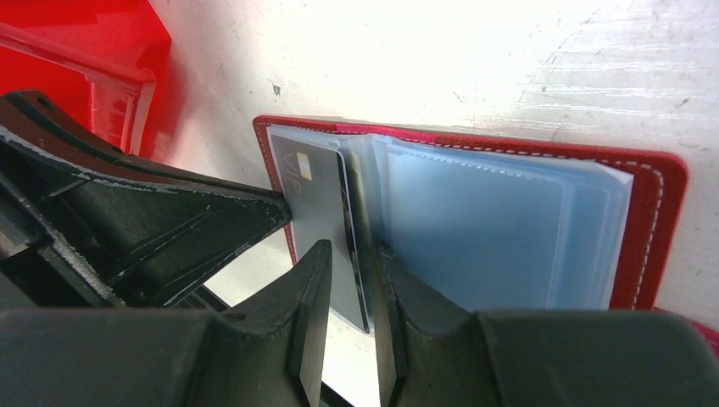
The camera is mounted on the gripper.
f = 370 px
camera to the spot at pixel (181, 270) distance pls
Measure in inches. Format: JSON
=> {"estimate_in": 6.5}
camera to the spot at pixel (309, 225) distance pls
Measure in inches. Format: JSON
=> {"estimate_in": 6.8}
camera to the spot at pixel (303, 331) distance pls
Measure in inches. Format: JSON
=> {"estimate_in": 3.0}
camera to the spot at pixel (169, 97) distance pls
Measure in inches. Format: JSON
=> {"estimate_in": 9.3}
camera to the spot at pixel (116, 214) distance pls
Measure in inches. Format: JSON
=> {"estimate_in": 5.9}
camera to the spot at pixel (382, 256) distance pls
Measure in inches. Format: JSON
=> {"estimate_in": 4.8}
